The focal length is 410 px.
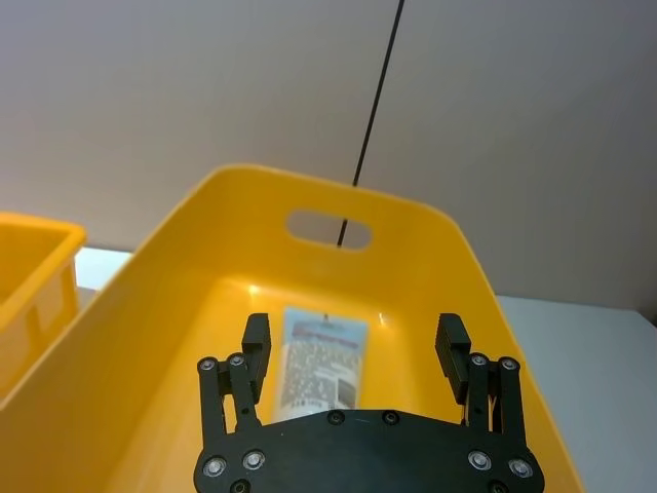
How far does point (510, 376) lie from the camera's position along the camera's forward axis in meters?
0.142

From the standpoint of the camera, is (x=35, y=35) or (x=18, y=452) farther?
(x=35, y=35)

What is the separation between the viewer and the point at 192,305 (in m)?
0.322

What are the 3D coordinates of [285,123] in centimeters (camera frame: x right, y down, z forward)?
(-4.0, -11.1, 36.3)

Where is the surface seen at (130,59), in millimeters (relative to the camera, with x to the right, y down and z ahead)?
(-162, -152, 324)

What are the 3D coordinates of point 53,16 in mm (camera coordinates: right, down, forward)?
(-210, -175, 304)

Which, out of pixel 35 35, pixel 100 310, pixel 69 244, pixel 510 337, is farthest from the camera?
pixel 35 35

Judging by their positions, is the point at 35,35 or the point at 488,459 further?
the point at 35,35

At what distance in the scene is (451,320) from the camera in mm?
164

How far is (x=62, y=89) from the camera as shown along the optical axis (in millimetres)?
330

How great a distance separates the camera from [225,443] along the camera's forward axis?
0.114m

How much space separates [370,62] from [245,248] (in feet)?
0.640

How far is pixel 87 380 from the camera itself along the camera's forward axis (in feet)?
0.587

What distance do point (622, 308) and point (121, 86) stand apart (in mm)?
617

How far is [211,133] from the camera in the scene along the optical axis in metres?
0.361

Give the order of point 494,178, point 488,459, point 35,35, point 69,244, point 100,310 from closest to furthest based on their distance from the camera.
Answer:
point 488,459 < point 100,310 < point 69,244 < point 35,35 < point 494,178

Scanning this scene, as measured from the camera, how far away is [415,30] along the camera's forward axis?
0.334m

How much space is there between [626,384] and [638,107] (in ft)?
0.897

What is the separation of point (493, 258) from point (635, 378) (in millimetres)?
185

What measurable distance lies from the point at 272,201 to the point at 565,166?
11.73 inches

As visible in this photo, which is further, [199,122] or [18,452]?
[199,122]

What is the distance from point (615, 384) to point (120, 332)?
449 millimetres

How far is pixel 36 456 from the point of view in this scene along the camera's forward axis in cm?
15.9
